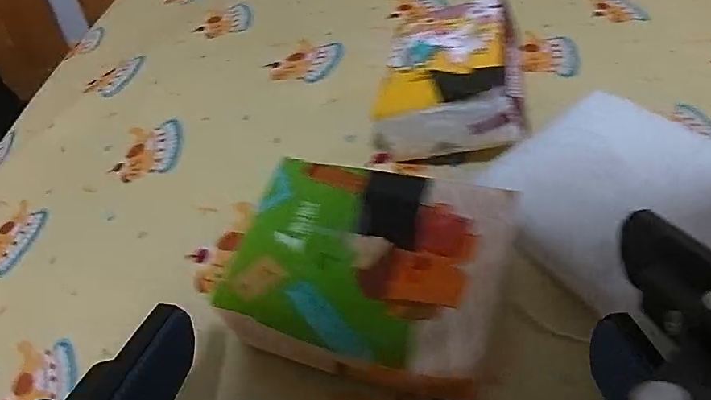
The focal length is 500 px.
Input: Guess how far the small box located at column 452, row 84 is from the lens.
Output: Approx. 6.5 in
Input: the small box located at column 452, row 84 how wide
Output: Approx. 2.0 in
